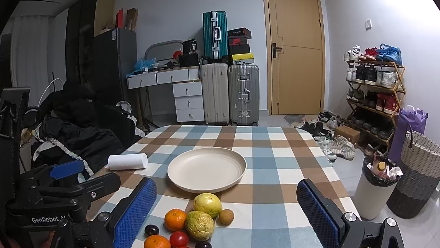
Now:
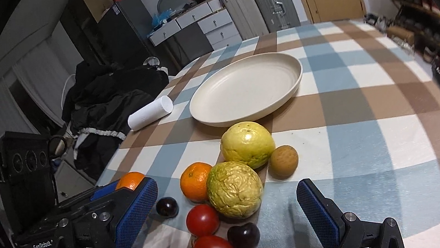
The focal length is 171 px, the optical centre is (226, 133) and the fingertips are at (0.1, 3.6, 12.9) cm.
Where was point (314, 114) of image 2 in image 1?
[247, 196]
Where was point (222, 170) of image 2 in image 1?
[197, 214]
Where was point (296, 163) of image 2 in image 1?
[232, 219]
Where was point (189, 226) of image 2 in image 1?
[171, 241]
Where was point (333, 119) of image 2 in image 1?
[257, 200]
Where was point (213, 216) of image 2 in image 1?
[186, 237]
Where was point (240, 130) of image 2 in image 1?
[207, 197]
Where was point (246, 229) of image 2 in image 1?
[205, 244]
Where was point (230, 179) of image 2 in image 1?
[202, 218]
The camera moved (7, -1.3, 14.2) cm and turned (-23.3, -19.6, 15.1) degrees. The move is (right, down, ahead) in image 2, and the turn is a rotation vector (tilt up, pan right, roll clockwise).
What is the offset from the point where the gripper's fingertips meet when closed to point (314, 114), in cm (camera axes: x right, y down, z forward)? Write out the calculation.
Same point in image 1: (247, 196)
Lens distortion: too large to triangulate
Depth by eye ≈ 19.2 cm
Right of the camera ≈ 11.0 cm
Down from the camera ≈ -2.3 cm
From the fingertips = (right, down, depth) − fingertips = (11.0, -2.3, 19.2) − (0.1, 3.6, 12.9) = (10.9, -5.9, 6.3) cm
Would the fingertips close on that exact spot? no
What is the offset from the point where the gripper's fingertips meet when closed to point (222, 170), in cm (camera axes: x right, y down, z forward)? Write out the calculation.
Same point in image 1: (197, 214)
Lens distortion: small
Without the rotation = (197, 214) rotated by (23.3, 19.6, -15.1) degrees = (268, 137)
Disparity in x = 268 − 222 = 46 px
Pixels from centre = 268 − 226 = 42 px
Depth = (focal length × move right − pixels from centre × move ahead) ÷ disparity = (171 × 7 − 42 × 14.2) ÷ 46 = (1197 − 596.4) ÷ 46 = 600.6 ÷ 46 = 13.1 cm
Right of the camera = (x − centre x) × depth ÷ focal length = (222 − 226) × 13.1 ÷ 171 = -0.3 cm
Down from the camera = (y − centre y) × depth ÷ focal length = (170 − 133) × 13.1 ÷ 171 = 2.8 cm
From the fingertips = (right, down, depth) − fingertips = (-0.3, 2.8, 13.1) − (0.1, 3.6, 12.9) = (-0.4, -0.8, 0.2) cm
Would the fingertips close on that exact spot? yes
